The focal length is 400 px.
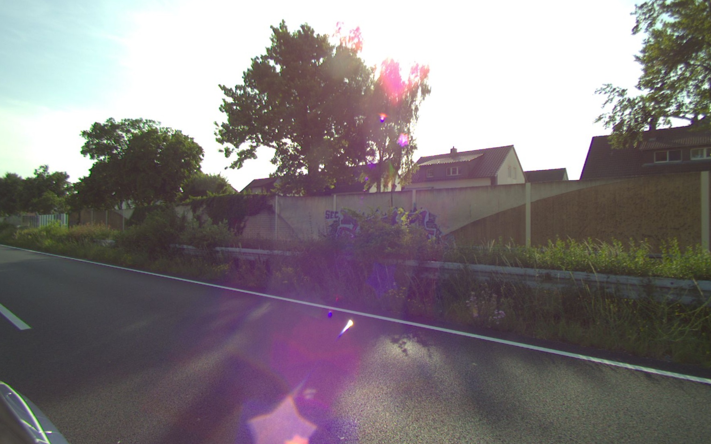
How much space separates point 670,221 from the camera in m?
14.8

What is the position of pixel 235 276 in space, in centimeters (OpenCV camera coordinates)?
(-310, 136, 1046)

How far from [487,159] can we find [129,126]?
46.8m

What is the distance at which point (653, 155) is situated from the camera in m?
32.8

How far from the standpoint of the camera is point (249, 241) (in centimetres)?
1126

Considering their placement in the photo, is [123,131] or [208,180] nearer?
[208,180]

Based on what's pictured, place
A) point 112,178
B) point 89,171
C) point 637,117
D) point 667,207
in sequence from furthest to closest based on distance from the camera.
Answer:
1. point 89,171
2. point 112,178
3. point 637,117
4. point 667,207

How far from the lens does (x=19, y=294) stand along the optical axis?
8620mm

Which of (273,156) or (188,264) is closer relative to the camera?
(188,264)

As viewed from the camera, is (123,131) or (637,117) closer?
(637,117)

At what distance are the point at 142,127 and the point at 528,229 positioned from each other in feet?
190

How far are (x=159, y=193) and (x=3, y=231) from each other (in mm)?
17162

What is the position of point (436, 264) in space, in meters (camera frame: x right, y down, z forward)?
(1.42, 0.72, 7.15)

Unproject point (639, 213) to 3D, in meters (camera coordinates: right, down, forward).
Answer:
(10.80, -0.31, 15.45)

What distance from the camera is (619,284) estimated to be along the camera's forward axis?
17.7ft

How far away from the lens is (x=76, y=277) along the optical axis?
1118cm

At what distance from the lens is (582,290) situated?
565cm

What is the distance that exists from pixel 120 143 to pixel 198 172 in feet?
44.9

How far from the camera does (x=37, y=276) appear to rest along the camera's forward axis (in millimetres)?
11399

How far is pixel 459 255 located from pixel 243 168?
26.8m

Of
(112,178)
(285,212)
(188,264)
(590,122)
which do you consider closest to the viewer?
(188,264)

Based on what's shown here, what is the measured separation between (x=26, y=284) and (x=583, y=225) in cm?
1883

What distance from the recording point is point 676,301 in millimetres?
4924
